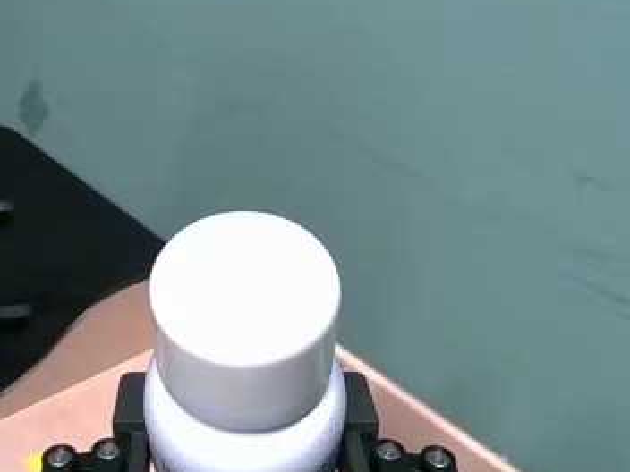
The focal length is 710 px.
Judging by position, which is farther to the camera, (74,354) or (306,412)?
(74,354)

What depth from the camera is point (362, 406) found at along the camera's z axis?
6.15 inches

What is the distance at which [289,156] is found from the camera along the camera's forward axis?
56.1 centimetres

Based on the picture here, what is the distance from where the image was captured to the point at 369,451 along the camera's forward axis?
15.1cm

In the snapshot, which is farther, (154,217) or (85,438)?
(154,217)

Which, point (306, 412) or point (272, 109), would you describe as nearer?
point (306, 412)

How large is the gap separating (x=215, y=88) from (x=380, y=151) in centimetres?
17.1

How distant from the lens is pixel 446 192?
0.479m

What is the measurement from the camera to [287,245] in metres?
0.134

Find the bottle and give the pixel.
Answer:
(242, 340)

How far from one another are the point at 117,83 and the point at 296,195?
24.8 cm

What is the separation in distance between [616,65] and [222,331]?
33.8cm

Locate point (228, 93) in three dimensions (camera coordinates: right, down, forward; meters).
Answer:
(-0.073, -0.120, 0.585)

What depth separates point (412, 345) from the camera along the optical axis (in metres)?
0.536

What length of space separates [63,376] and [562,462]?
1.038 ft

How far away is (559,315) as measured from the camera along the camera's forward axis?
45.5 centimetres

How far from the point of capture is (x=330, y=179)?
54.1 centimetres

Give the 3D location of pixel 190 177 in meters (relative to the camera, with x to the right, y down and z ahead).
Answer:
(-0.116, -0.054, 0.650)
